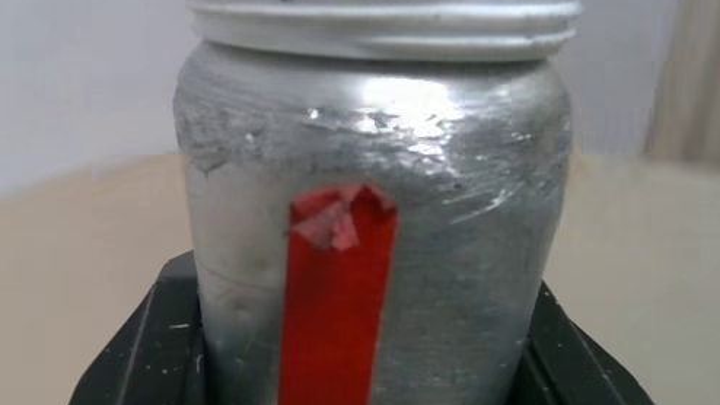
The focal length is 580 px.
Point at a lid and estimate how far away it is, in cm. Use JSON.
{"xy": [325, 5], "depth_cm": 5.4}
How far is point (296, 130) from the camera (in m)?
0.06
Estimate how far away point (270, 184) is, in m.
0.06
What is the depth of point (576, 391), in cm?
6.1
